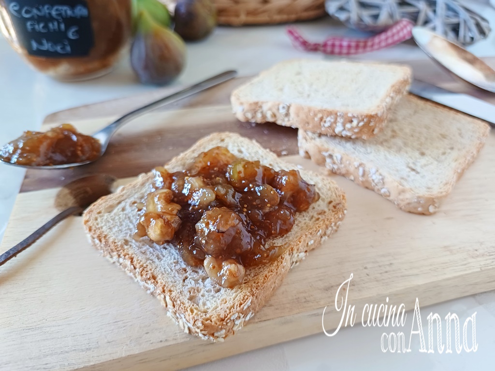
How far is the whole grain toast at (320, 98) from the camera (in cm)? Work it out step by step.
Endpoints: (231, 93), (396, 104)
Actual span ≈ 11.6 cm
Span in the image = √((396 − 231)² + (104 − 93)²) = 165 px
Focal length ≈ 330 px
Distance = focal length × actual span ÷ span in the image = 330 × 11.6 ÷ 165 = 23.2 cm
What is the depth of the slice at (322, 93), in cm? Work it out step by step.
Endpoints: (232, 91), (396, 103)
Actual span ≈ 11.5 cm
Span in the image = √((396 − 232)² + (103 − 91)²) = 164 px
Distance = focal length × actual span ÷ span in the image = 330 × 11.5 ÷ 164 = 23.1 cm
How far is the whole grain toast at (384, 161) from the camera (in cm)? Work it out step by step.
Endpoints: (297, 132), (439, 207)
Actual span ≈ 10.3 cm
Span in the image = √((439 − 297)² + (207 − 132)²) = 161 px
Distance = focal length × actual span ÷ span in the image = 330 × 10.3 ÷ 161 = 21.1 cm
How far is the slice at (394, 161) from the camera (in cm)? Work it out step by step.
Endpoints: (299, 129), (440, 205)
Actual span ≈ 10.3 cm
Span in the image = √((440 − 299)² + (205 − 129)²) = 160 px
Distance = focal length × actual span ÷ span in the image = 330 × 10.3 ÷ 160 = 21.2 cm
